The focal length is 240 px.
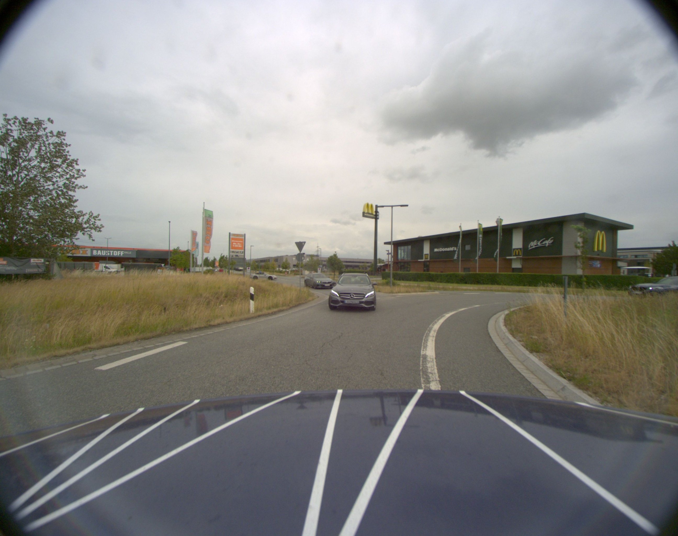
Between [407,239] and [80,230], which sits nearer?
[80,230]

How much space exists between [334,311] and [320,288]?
13.4 meters

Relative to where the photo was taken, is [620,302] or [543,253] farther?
[543,253]

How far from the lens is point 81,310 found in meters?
6.46

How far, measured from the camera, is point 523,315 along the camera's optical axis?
7.96 m

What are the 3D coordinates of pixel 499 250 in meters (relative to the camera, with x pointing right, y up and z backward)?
(24.20, 3.01, -36.17)

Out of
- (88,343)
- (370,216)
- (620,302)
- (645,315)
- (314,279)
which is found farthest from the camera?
(370,216)

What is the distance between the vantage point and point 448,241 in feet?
163

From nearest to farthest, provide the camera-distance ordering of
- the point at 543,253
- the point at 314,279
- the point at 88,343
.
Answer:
1. the point at 88,343
2. the point at 314,279
3. the point at 543,253

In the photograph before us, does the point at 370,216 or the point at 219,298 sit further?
the point at 370,216

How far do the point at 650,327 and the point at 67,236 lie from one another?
1081 inches

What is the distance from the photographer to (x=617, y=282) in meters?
25.7

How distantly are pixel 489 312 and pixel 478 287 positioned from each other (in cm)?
1891

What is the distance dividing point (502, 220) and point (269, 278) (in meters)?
38.3

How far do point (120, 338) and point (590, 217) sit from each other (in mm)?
45101

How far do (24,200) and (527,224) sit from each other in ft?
164

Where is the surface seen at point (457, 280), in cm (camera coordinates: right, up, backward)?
(1583, -131, -3208)

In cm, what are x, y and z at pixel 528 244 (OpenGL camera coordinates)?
(2897, 400, -3671)

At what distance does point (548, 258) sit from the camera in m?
34.4

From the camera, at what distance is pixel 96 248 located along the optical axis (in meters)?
77.7

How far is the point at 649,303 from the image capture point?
768cm

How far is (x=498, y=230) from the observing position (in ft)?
132

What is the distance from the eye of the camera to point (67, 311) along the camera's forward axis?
23.7 feet
